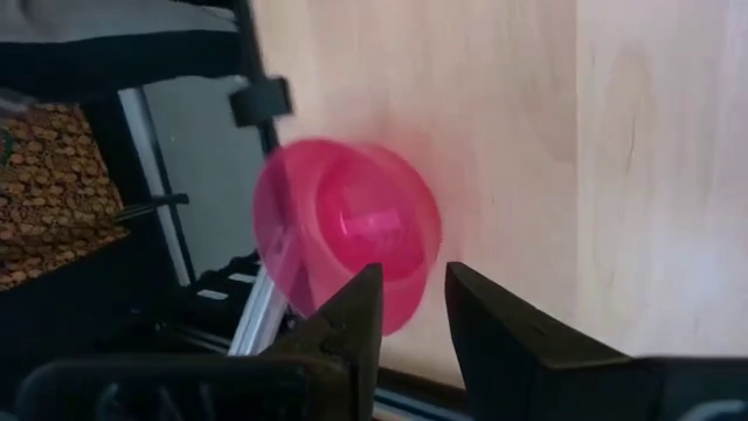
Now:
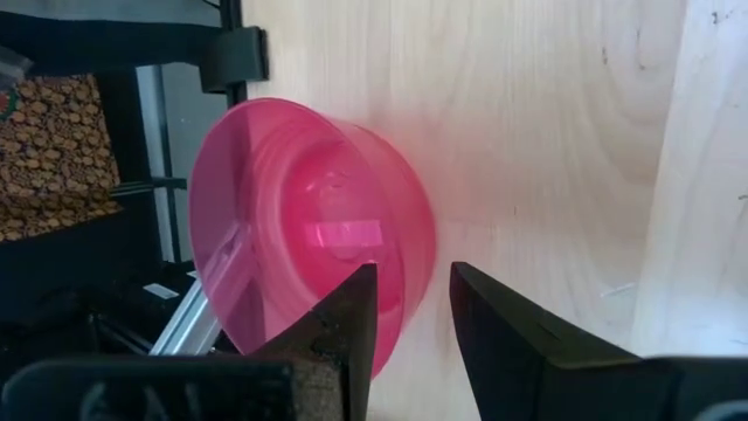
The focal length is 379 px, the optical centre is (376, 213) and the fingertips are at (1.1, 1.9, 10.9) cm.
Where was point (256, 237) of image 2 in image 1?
[301, 236]
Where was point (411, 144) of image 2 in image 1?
[412, 150]
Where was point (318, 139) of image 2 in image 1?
[340, 158]
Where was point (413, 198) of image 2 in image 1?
[418, 192]
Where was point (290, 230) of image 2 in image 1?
[326, 228]
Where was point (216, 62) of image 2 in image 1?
[248, 106]
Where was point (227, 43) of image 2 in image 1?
[255, 91]
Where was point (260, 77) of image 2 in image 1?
[285, 113]
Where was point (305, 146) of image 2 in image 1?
[330, 165]
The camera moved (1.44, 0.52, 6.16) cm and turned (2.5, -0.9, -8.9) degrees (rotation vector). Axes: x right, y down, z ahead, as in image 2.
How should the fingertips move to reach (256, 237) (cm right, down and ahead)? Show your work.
Match in image 1: (301, 236)
Lens distortion: small
Corrected for the turn = (301, 236) rotated by (-2.5, 0.9, 8.9) degrees = (303, 241)
Shift in x = 303 − 256 = 47 px
Pixels from centre = 303 − 376 = -73 px
Depth = (focal length × move right − pixels from centre × move ahead) ÷ shift = (379 × 1.44 − (-73) × 6.16) ÷ 47 = (545.76 − (-449.68)) ÷ 47 = 995.44 ÷ 47 = 21.2 cm
Right of the camera = (x − centre x) × depth ÷ focal length = (256 − 376) × 21.2 ÷ 379 = -6.7 cm
Down from the camera = (y − centre y) × depth ÷ focal length = (237 − 213) × 21.2 ÷ 379 = 1.3 cm
Offset = (right, down, depth) − fingertips = (-6.7, 1.3, 21.2) − (1.1, 1.9, 10.9) = (-7.8, -0.6, 10.3) cm
Would the fingertips close on that exact spot? no
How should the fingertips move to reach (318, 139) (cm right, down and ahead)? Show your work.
Match in image 1: (340, 158)
Lens distortion: small
Corrected for the turn = (340, 158) rotated by (-2.5, 0.9, 8.9) degrees = (354, 170)
Shift in x = 354 − 318 = 36 px
Pixels from centre = 354 − 376 = -22 px
Depth = (focal length × move right − pixels from centre × move ahead) ÷ shift = (379 × 1.44 − (-22) × 6.16) ÷ 36 = (545.76 − (-135.52)) ÷ 36 = 681.28 ÷ 36 = 18.9 cm
Right of the camera = (x − centre x) × depth ÷ focal length = (318 − 376) × 18.9 ÷ 379 = -2.9 cm
Down from the camera = (y − centre y) × depth ÷ focal length = (139 − 213) × 18.9 ÷ 379 = -3.7 cm
Offset = (right, down, depth) − fingertips = (-2.9, -3.7, 18.9) − (1.1, 1.9, 10.9) = (-4.0, -5.6, 8.0) cm
Would the fingertips close on that exact spot? no
